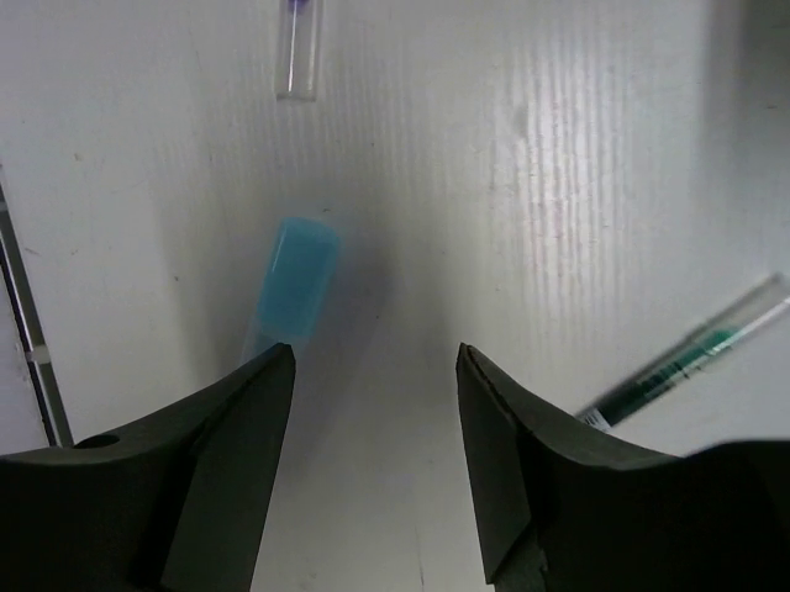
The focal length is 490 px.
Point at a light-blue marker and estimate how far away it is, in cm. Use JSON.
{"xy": [298, 278], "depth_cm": 18.5}
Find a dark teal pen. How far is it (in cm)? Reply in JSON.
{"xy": [685, 363], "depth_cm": 18.2}
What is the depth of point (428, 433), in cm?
20.4
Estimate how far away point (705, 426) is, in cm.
19.1
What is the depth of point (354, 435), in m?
0.21
